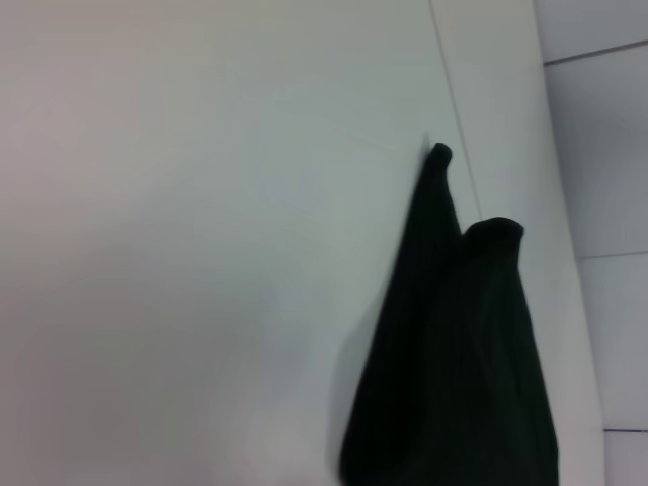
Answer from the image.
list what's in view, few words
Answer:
white surface, dark two-pointed shape, pale grey panels with dark seams
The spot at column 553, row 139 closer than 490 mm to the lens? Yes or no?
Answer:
No
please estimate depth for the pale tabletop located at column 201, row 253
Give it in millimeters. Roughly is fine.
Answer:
151 mm
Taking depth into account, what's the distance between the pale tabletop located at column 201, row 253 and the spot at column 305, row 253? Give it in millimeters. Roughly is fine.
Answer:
54 mm
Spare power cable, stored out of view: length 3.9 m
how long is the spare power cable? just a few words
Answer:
3.9 m
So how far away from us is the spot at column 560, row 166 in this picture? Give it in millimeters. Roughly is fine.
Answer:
1019 mm
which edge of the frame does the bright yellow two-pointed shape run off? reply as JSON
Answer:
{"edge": "bottom", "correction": "the two-pointed shape is black or very dark, not yellow"}
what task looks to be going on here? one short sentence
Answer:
Can't tell, no object is clearly being handled.
